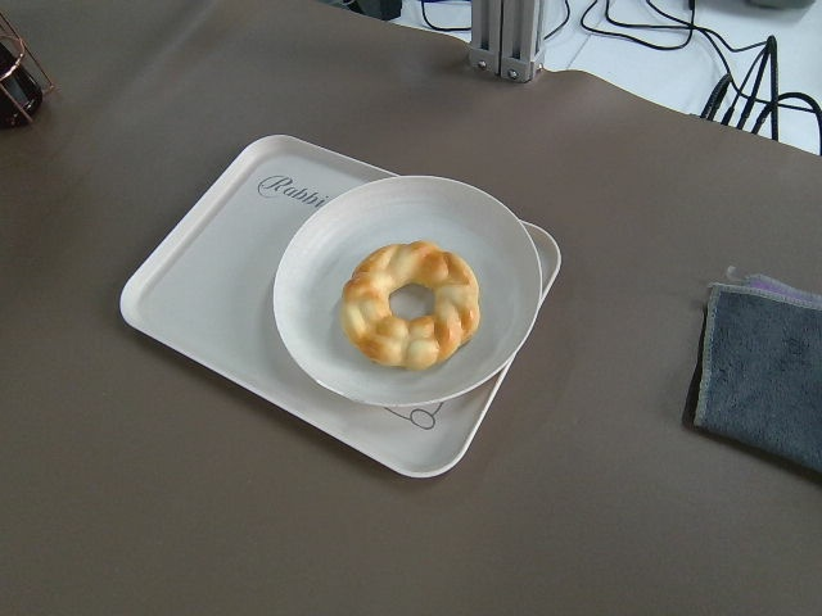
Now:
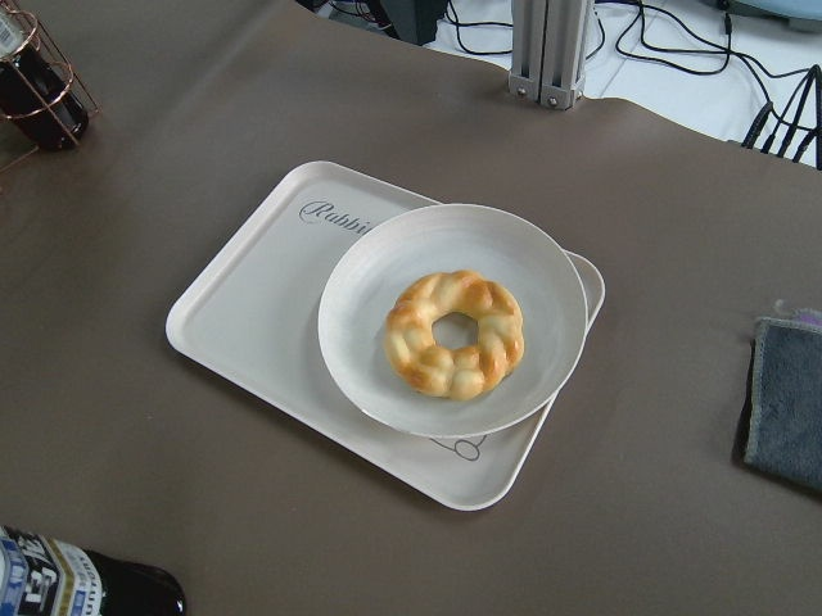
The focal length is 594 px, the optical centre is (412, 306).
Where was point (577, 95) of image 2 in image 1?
[537, 67]
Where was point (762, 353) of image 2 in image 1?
[713, 319]
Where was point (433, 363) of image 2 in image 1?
[388, 334]
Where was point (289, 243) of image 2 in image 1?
[247, 217]
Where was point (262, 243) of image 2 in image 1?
[219, 218]
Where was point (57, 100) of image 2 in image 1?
[7, 75]
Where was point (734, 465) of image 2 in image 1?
[684, 427]
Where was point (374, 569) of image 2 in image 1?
[329, 537]
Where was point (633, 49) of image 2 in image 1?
[598, 24]
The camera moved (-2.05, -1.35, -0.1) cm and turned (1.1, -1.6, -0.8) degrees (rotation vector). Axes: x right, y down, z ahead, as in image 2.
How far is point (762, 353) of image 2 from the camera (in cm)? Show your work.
Same point in image 1: (713, 319)
Lens distortion: small
Without the rotation = (713, 319) rotated by (-1.1, 1.6, 0.8) degrees = (734, 335)
Disparity in x = 734 - 762 = -28 px
Pixels from centre = 734 - 412 = 322 px
Depth = (focal length × move right - pixels from centre × move ahead) / disparity = (594 × (-2.05) - 322 × (-0.1)) / (-28) = (-1217.7 - (-32.2)) / (-28) = -1185.5 / (-28) = 42.3 cm
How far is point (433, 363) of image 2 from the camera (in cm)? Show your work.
Same point in image 1: (388, 334)
Lens distortion: small
Without the rotation = (388, 334) rotated by (-1.1, 1.6, 0.8) degrees = (404, 345)
Disparity in x = 404 - 433 = -29 px
Pixels from centre = 404 - 412 = -8 px
Depth = (focal length × move right - pixels from centre × move ahead) / disparity = (594 × (-2.05) - (-8) × (-0.1)) / (-29) = (-1217.7 - 0.8) / (-29) = -1218.5 / (-29) = 42.0 cm
